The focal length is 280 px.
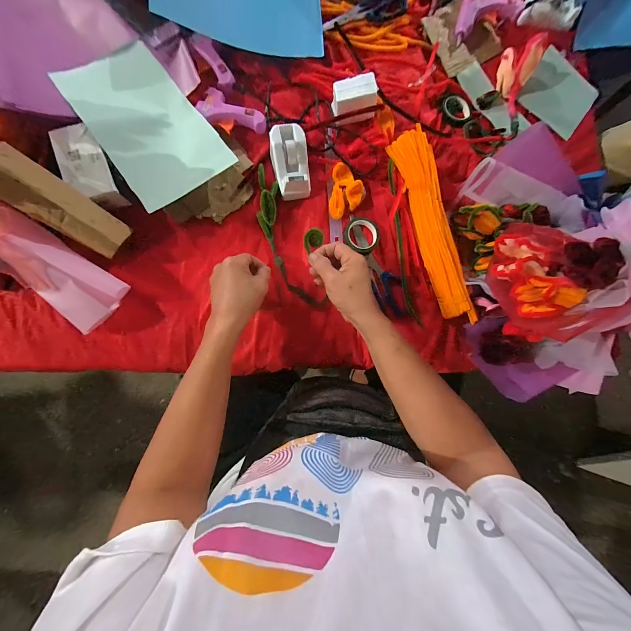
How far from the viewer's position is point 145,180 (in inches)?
15.44

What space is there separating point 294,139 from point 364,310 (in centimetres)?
29.0

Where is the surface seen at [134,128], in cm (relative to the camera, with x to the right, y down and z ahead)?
(-26.3, -27.2, 40.4)

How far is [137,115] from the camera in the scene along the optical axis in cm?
41.4

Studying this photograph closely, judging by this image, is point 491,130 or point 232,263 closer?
point 232,263

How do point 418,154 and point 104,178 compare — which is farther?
point 418,154

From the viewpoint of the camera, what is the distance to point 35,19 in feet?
1.35

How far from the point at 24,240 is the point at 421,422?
20.88 inches

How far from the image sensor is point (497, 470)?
295 mm

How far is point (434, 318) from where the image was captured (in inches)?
17.99

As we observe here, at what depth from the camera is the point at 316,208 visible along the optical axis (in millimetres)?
459

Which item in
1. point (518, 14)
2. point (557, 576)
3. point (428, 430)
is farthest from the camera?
point (518, 14)

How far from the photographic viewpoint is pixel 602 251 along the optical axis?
32.4 cm

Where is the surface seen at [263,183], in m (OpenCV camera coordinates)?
(-0.082, -0.210, 0.441)

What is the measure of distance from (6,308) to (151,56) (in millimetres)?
432

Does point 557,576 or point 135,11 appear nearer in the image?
point 557,576

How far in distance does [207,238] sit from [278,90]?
0.28 meters

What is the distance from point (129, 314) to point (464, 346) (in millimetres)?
532

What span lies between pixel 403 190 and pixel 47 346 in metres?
0.59

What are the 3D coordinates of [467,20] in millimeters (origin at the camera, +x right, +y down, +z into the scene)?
(267, -521, 490)

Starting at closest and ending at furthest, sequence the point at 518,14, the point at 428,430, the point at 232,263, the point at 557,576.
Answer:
1. the point at 557,576
2. the point at 428,430
3. the point at 232,263
4. the point at 518,14

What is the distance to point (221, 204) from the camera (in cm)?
43.4

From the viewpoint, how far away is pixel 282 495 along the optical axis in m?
0.24
